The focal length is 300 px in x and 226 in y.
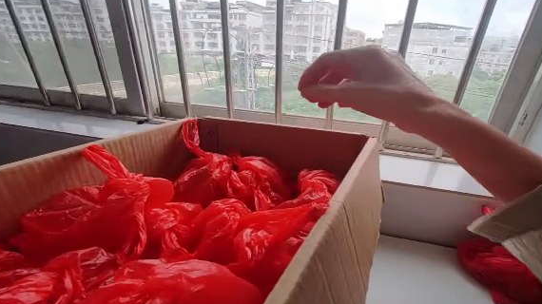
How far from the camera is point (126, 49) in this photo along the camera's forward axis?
34.00 inches

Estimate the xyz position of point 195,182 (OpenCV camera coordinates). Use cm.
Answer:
(-10.2, 5.7, 45.1)

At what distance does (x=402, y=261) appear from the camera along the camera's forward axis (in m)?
0.569

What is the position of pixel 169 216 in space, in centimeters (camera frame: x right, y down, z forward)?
(-10.4, 9.0, 34.1)

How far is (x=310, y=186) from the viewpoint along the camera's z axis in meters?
0.394

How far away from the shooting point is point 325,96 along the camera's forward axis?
232 millimetres

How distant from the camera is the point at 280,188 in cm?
46.0

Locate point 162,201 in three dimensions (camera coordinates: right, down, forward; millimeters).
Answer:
(-119, 74, 366)

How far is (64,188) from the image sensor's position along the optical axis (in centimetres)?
39.5

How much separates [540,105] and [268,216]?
56.3 cm

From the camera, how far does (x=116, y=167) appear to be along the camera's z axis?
376 millimetres

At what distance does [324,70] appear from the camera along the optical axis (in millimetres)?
241

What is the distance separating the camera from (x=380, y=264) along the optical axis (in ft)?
1.885
